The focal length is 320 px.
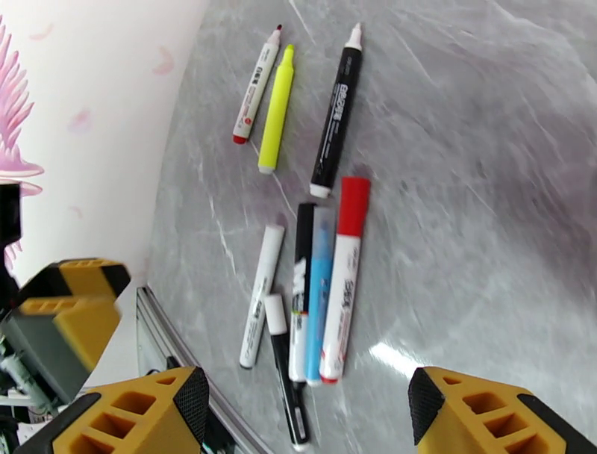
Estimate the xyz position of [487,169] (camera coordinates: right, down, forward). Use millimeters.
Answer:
(99, -32, 148)

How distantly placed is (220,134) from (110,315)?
260 mm

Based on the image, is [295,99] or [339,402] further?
[295,99]

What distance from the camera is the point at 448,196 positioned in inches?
6.50

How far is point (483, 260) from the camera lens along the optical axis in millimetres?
149

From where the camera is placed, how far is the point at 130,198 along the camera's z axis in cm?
52.4

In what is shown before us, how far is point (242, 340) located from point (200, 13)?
22.94 inches

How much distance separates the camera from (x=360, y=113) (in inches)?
8.23

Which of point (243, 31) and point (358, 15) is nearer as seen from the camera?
point (358, 15)

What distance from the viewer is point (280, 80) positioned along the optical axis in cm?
25.3

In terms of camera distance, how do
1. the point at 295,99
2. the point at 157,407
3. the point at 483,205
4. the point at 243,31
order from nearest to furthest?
1. the point at 157,407
2. the point at 483,205
3. the point at 295,99
4. the point at 243,31

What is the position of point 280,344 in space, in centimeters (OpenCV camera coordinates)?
(-2.1, 9.3, 24.4)

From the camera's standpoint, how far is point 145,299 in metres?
0.56

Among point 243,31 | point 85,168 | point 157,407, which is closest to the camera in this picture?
point 157,407

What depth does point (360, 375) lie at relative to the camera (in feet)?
0.66

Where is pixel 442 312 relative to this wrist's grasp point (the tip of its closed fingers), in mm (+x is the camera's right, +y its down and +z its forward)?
(76, -1, 75)

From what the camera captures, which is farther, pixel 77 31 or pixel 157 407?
pixel 77 31

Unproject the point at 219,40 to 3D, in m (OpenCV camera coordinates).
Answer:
(-0.125, -0.270, 0.379)

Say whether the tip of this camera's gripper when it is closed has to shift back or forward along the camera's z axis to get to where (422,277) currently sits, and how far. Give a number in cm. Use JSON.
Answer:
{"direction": "forward", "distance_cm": 8.6}

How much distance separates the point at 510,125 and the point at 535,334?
4.45 inches

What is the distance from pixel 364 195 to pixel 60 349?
0.656 feet

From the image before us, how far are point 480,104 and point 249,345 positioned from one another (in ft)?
0.88

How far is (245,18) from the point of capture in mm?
333

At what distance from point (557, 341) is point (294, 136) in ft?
0.80

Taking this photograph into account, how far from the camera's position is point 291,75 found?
255mm

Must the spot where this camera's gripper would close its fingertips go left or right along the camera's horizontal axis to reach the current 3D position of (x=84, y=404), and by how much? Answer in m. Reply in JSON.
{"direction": "left", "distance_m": 0.058}

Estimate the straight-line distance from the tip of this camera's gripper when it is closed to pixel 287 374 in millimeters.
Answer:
163
